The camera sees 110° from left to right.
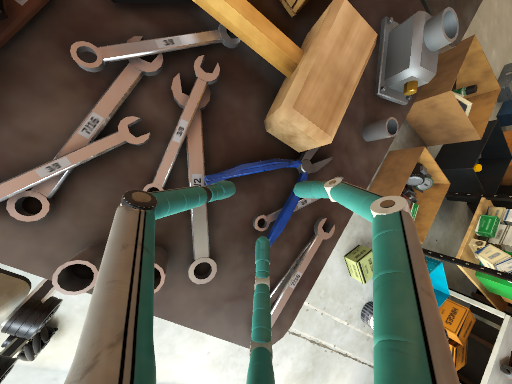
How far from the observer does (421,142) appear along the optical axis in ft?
4.92

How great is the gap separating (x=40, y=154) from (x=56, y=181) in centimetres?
2.6

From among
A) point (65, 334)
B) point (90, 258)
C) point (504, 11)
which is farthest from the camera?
point (504, 11)

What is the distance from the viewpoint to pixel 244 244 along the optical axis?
8.62 inches

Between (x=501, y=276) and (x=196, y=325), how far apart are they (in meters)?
1.62

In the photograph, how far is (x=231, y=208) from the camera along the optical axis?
21.0cm

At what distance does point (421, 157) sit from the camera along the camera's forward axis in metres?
1.25

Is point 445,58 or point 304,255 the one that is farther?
point 445,58

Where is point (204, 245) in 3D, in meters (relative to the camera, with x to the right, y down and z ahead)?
(-0.056, 0.058, 0.195)

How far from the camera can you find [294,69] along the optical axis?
0.19m

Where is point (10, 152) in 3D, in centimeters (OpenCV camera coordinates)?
(-19.3, -3.1, 14.2)

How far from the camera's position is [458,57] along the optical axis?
3.764 feet

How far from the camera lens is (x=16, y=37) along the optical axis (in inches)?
5.46

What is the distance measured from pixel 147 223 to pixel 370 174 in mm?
315

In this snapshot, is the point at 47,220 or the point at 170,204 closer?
the point at 170,204

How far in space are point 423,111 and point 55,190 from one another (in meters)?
1.85

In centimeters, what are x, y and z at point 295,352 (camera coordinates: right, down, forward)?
(25.6, 104.2, 117.5)

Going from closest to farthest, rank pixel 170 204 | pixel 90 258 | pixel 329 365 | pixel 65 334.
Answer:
pixel 170 204 → pixel 90 258 → pixel 65 334 → pixel 329 365

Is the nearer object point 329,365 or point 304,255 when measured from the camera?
point 304,255

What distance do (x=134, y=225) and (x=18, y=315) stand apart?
69.4cm

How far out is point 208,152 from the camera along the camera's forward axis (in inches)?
7.72

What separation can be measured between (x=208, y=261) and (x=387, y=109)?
0.35 meters

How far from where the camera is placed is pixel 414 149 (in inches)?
47.39
